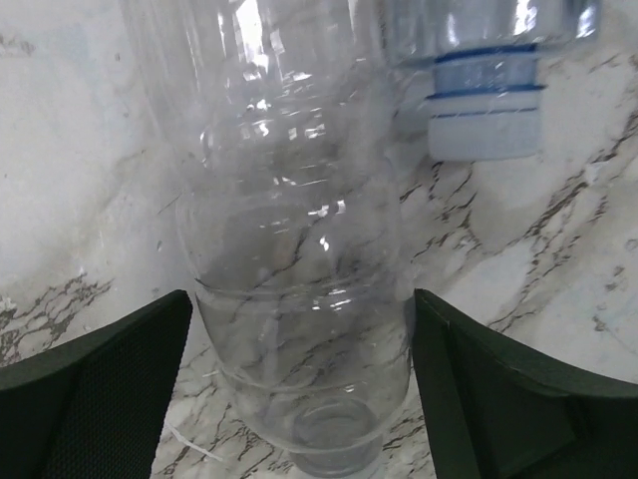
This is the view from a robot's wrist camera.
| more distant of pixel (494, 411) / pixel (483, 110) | Pixel (483, 110) |
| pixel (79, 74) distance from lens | 6 inches |
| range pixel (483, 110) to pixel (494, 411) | 3 inches |
